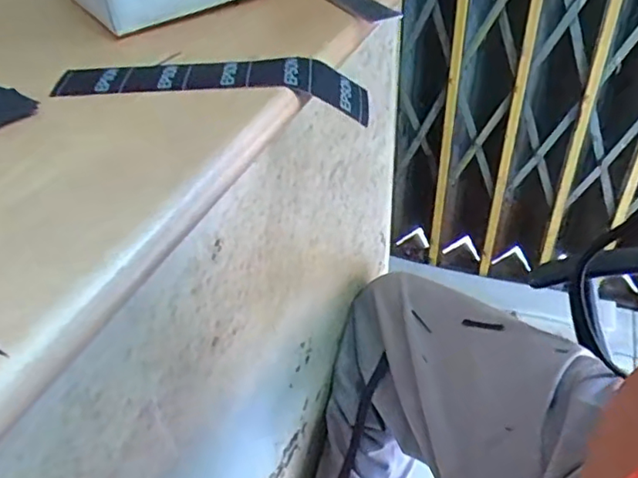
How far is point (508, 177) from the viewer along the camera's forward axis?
110.7 cm

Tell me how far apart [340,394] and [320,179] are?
11.97 inches

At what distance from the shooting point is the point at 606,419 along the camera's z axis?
0.30 metres

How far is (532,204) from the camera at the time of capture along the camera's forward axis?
1370 mm

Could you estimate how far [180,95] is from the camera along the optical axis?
13.95 inches

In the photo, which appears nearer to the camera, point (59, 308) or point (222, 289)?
point (59, 308)

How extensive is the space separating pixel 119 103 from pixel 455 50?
0.73 m

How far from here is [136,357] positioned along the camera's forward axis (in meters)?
0.31

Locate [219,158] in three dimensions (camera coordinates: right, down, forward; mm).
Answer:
(-52, -42, 301)

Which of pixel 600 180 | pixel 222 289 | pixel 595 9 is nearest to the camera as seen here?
pixel 222 289

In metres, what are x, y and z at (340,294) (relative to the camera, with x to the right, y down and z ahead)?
(0.025, 0.063, 0.661)

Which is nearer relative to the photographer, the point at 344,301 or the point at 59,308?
the point at 59,308

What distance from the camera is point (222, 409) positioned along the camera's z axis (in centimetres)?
44.6

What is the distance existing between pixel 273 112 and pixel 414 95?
0.81m

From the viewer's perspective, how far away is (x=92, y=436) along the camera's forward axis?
11.27 inches

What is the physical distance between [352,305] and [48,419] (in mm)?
464

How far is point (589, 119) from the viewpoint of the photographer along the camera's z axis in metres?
0.96

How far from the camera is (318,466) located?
0.72 metres

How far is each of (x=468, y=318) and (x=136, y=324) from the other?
36.4 cm

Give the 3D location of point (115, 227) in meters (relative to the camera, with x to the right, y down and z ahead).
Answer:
(-0.091, -0.005, 0.258)

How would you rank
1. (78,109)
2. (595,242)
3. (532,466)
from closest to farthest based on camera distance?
(78,109), (532,466), (595,242)

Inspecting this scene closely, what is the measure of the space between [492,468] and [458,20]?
0.71 meters
